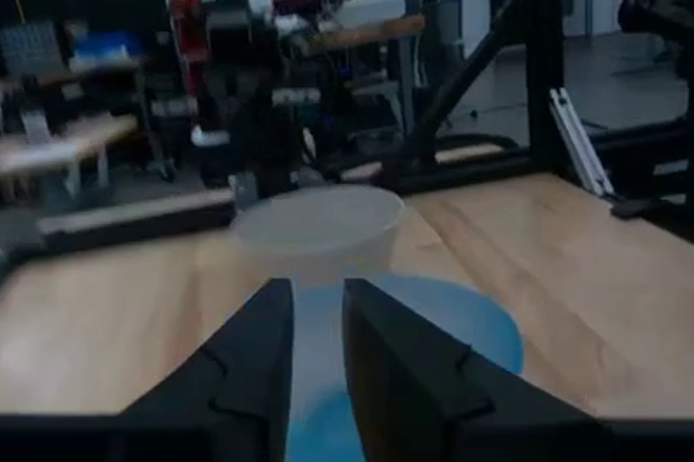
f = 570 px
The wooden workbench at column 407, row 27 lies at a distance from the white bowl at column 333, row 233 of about 1935 millimeters.
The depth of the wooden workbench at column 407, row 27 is 2305 millimeters.
